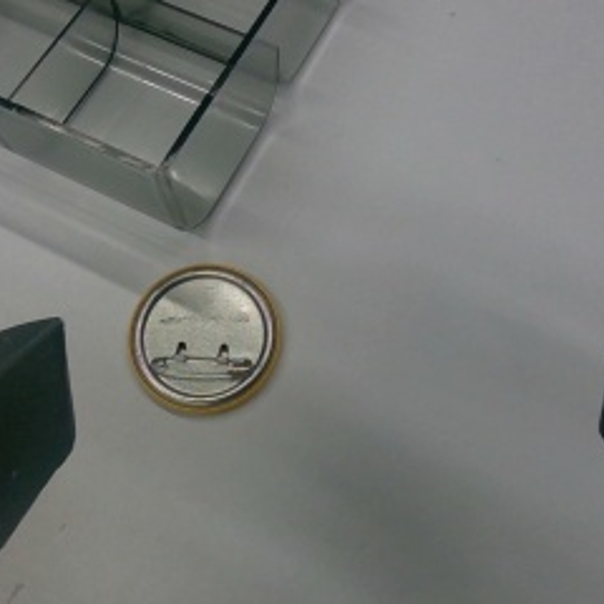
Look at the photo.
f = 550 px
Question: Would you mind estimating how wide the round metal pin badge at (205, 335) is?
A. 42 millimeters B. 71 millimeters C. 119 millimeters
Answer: A

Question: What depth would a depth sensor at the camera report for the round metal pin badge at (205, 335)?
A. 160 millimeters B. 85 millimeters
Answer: A

